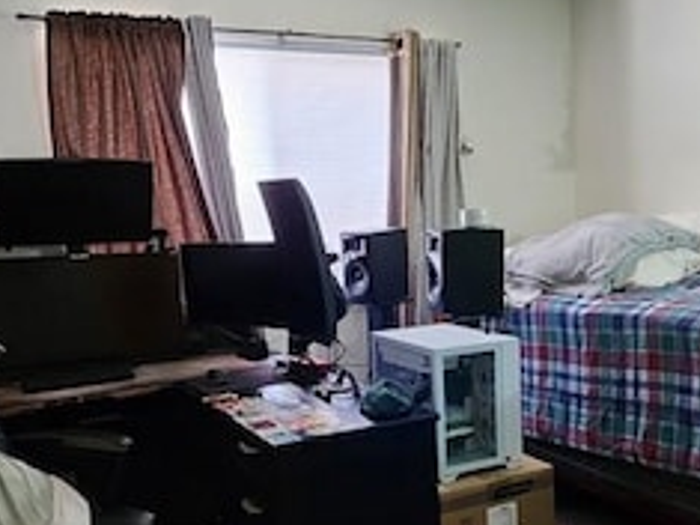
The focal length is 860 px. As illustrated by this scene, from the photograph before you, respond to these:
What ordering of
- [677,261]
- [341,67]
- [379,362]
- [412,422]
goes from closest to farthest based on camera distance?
[412,422], [379,362], [677,261], [341,67]

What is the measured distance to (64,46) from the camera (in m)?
3.35

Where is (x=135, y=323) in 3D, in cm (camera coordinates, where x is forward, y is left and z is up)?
(314, 78, -22)

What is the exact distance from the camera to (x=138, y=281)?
314cm

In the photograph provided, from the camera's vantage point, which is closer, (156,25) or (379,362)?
(379,362)

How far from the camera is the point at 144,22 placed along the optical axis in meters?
3.46

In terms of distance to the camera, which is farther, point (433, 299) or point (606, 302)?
point (433, 299)

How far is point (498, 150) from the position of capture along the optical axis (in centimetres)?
443

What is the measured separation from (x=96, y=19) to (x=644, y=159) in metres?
2.64

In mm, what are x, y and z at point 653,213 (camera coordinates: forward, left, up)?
(4197, -1491, 241)

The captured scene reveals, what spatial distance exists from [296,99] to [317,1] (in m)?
0.46

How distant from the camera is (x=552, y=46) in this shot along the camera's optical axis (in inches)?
179

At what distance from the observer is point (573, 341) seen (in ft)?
9.57

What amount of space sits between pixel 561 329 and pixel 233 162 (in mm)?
1596

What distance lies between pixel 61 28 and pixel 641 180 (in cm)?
278

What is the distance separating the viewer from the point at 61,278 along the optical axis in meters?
3.04

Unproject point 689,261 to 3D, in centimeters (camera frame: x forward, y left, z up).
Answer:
(336, -133, 1)

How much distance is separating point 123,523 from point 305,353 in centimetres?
110

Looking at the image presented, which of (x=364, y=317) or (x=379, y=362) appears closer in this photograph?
(x=379, y=362)

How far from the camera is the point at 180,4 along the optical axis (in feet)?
11.9

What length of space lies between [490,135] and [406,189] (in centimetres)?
65

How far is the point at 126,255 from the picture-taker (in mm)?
3131

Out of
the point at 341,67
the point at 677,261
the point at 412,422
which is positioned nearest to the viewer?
the point at 412,422
